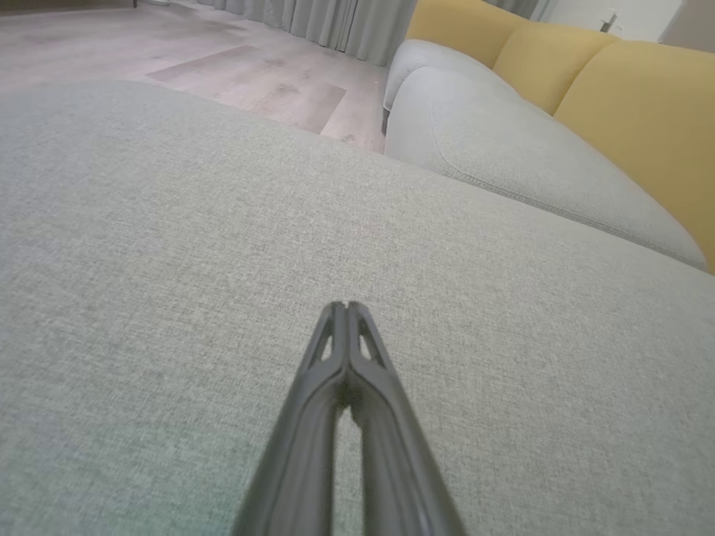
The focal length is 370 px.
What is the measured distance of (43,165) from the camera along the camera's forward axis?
0.689 feet

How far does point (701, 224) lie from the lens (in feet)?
2.448

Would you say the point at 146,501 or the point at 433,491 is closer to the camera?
the point at 433,491

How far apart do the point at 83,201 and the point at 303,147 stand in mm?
193

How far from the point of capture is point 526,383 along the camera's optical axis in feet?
0.605

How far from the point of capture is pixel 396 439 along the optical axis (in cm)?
6.3

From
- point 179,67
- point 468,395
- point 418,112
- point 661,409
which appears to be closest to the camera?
point 468,395

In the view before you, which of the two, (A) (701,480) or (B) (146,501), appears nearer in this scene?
(B) (146,501)

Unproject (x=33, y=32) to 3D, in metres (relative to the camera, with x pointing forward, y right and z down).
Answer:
(1.403, -1.327, -0.972)

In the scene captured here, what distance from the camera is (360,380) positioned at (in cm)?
7.6

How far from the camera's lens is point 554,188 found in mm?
606

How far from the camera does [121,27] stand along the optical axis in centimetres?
181.5

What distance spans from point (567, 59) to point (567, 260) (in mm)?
1628

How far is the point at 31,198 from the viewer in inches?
7.28

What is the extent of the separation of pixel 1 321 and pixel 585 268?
1.206 feet

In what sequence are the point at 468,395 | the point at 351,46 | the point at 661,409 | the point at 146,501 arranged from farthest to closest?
the point at 351,46, the point at 661,409, the point at 468,395, the point at 146,501

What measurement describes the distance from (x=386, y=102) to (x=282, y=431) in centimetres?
183.2

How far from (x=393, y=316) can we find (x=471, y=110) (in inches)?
30.42

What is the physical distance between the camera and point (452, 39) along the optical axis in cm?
241.2

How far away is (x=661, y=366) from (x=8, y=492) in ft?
1.055

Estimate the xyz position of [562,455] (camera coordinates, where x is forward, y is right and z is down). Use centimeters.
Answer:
(16.0, 9.2, 8.4)

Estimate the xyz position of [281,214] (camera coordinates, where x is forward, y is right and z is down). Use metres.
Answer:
(0.232, -0.048, -0.034)

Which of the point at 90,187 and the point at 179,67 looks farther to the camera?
the point at 179,67
